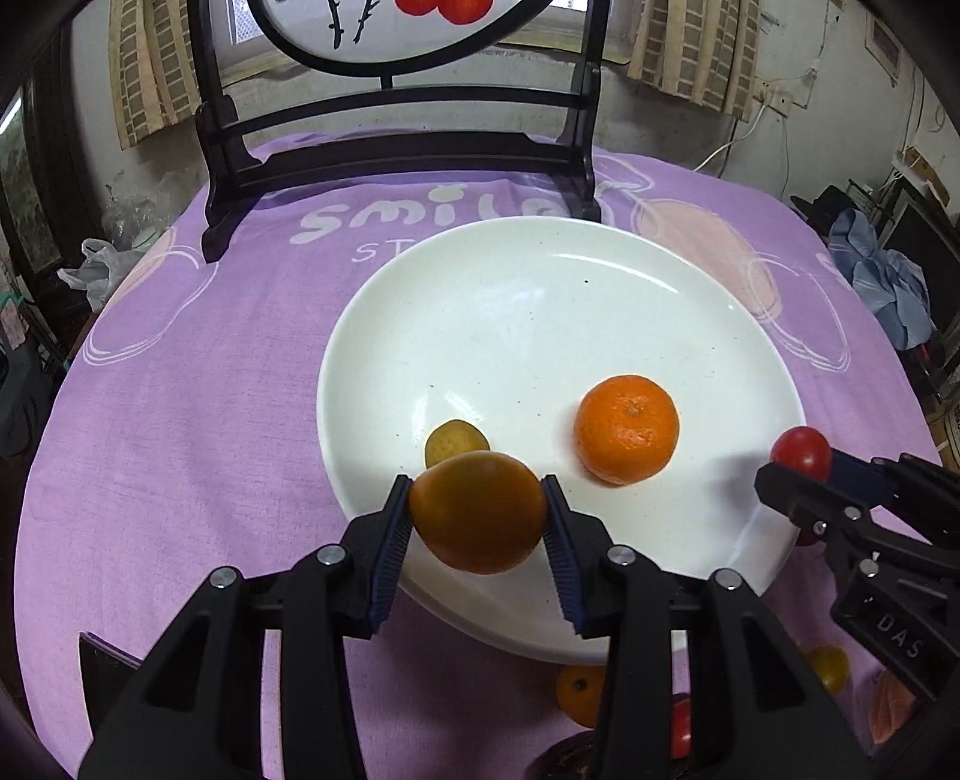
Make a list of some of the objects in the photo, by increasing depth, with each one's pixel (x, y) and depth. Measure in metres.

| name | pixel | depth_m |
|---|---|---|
| small orange fruit | [579, 689] | 0.091 |
| small orange fruit | [479, 512] | 0.093 |
| small orange fruit | [626, 427] | 0.135 |
| green-yellow fruit | [453, 437] | 0.141 |
| white round plate | [502, 327] | 0.209 |

